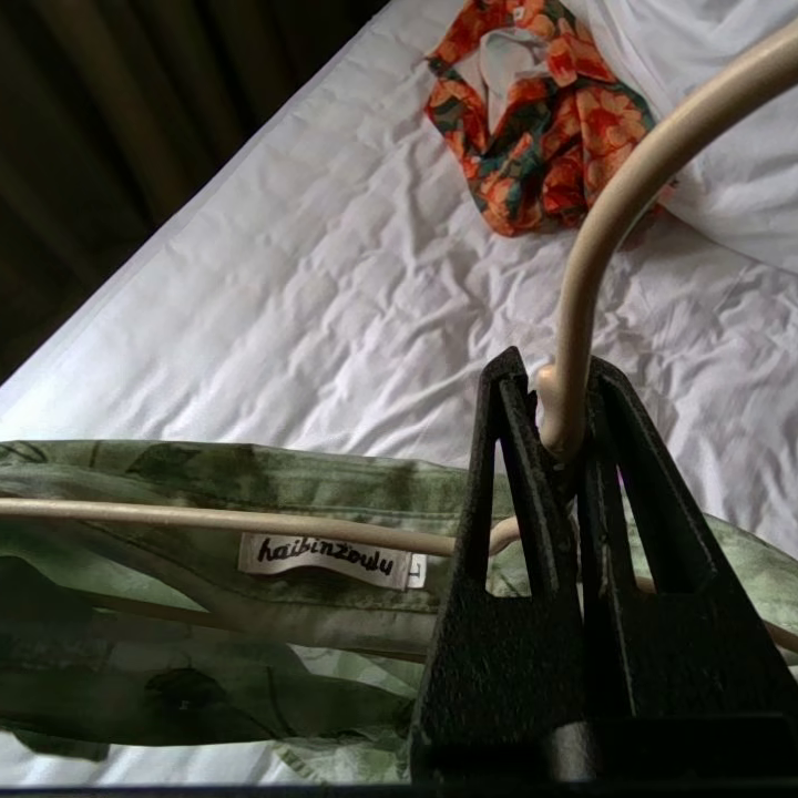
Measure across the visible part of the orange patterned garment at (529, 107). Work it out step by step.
Physical span ≈ 22.2 cm
Opposite edges: (460, 163), (598, 52)
Span in pixels = √((598 - 460)² + (163 - 52)²) = 177 px
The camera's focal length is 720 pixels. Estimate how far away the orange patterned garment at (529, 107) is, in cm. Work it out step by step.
Depth = focal length · physical span / span in pixels = 720 · 22.2 / 177 = 90.3 cm
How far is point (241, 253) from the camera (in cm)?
91.1
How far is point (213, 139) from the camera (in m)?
1.648
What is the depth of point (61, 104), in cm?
145.9
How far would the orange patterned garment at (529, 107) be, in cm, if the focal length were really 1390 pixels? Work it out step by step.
Depth = focal length · physical span / span in pixels = 1390 · 22.2 / 177 = 174.3 cm
